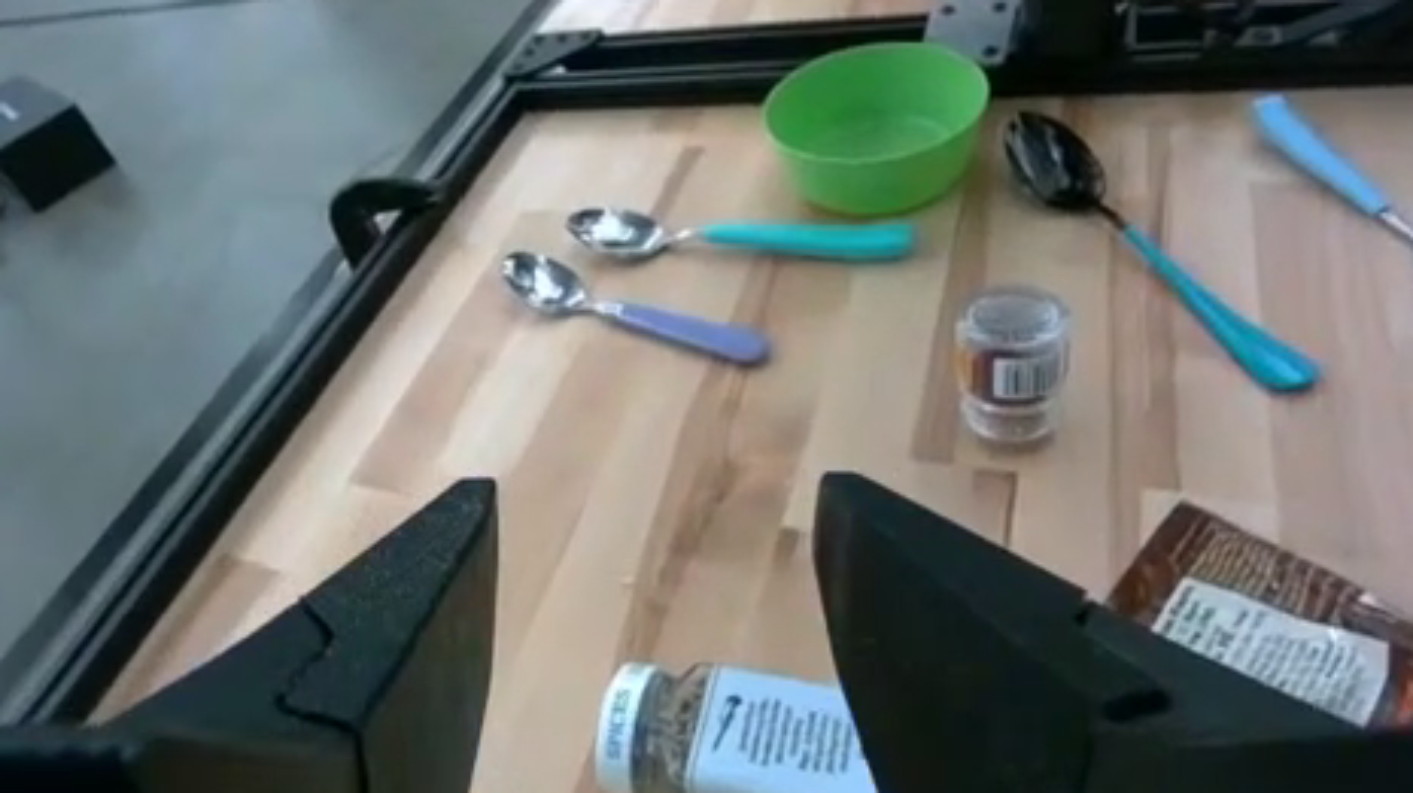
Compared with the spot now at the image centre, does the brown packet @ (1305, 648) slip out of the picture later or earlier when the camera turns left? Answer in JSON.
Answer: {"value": "earlier"}
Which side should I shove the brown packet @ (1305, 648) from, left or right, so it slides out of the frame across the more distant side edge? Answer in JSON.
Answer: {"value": "right"}
